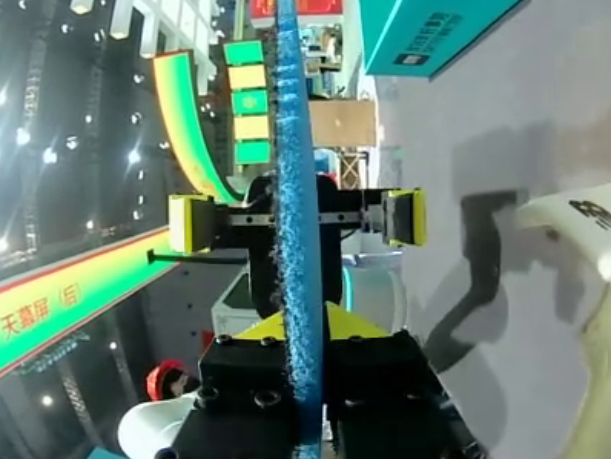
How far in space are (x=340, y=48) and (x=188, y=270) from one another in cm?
628.4

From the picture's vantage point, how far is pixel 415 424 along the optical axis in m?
0.063

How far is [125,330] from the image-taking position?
20.432 ft

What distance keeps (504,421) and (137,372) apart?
26.610 ft

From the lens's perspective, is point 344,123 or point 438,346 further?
point 344,123

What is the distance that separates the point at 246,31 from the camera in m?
6.910

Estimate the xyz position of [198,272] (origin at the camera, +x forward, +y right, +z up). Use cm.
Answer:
(761.5, -258.1, -108.5)

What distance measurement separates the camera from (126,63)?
18.107ft

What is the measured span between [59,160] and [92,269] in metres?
2.085

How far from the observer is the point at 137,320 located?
22.001 feet

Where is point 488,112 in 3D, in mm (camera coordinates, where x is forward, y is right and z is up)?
(379, 255, 155)

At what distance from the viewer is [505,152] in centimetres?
35.1

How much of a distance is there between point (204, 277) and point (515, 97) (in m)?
7.921

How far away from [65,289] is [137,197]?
2790 mm

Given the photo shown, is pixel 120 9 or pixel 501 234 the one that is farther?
pixel 120 9

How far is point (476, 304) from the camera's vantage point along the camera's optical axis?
1.486 ft

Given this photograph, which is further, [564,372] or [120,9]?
[120,9]

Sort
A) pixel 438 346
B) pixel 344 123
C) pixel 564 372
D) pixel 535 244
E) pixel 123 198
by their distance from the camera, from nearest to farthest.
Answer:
pixel 564 372, pixel 535 244, pixel 438 346, pixel 344 123, pixel 123 198

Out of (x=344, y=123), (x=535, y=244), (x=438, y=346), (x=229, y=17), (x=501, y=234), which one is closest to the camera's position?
(x=535, y=244)

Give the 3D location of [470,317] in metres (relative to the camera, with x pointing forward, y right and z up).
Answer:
(0.471, 0.265, -0.150)

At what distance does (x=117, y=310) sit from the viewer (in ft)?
19.796

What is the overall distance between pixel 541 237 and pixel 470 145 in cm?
21.6

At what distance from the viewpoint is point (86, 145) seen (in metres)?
4.928
